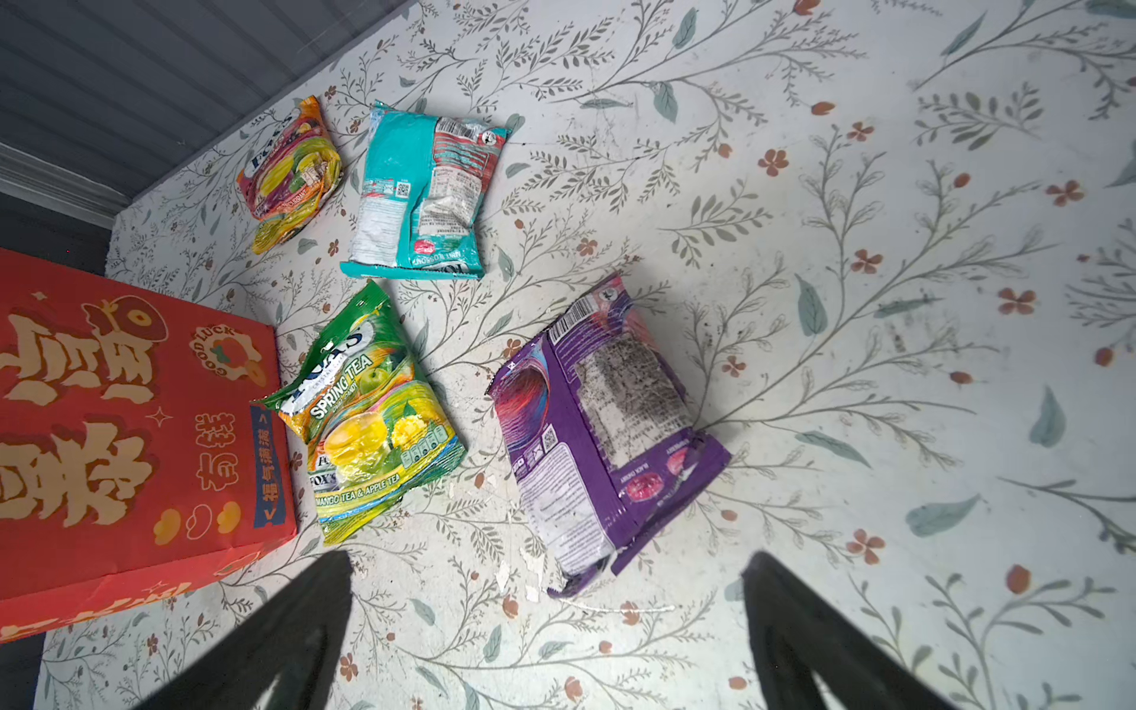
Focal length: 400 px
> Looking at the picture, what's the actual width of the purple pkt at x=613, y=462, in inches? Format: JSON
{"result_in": 4.4}
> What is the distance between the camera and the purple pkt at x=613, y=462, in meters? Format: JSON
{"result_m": 0.205}
